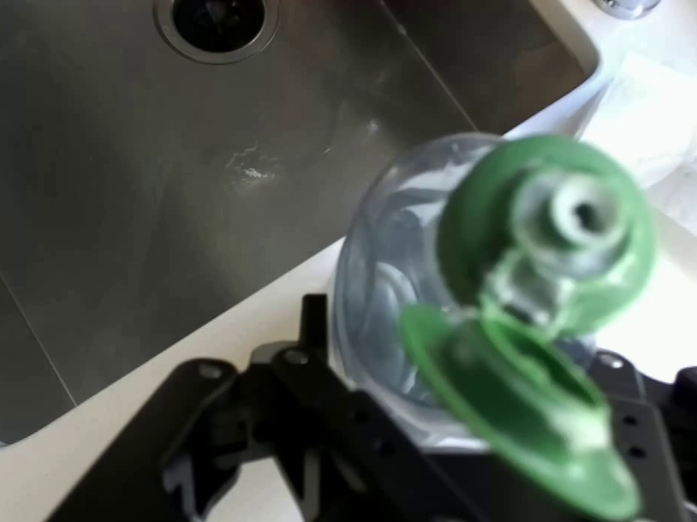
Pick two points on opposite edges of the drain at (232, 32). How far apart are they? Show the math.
Actual size ~ 10.7 cm
Endpoints: (161, 32), (274, 32)
Size in the image = 274 - 161 = 113 px
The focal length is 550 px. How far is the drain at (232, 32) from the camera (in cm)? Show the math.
Depth = focal length * actual size / size in the image = 550 * 10.7 / 113 = 52.1 cm
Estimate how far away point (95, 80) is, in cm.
49.8
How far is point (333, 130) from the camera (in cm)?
50.6
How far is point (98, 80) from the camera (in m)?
0.498
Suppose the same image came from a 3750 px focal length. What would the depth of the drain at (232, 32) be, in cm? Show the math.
Depth = focal length * actual size / size in the image = 3750 * 10.7 / 113 = 355.1 cm
